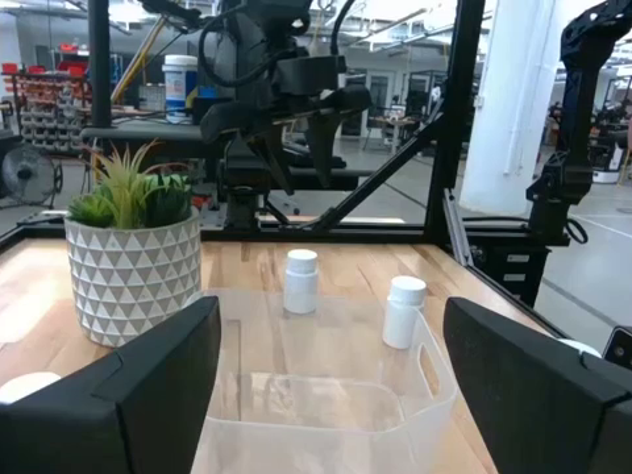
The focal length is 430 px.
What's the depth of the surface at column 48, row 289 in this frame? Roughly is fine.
Around 55 cm
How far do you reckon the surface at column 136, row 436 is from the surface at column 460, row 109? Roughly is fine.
Around 83 cm
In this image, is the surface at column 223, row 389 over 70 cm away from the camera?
No
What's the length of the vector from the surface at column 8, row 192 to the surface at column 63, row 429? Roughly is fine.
Around 462 cm
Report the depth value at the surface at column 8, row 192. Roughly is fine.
Around 372 cm
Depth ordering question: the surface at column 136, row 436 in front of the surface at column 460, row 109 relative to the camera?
Yes
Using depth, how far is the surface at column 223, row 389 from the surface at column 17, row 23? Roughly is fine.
Around 496 cm
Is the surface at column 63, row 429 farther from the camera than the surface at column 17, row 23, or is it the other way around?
The surface at column 17, row 23
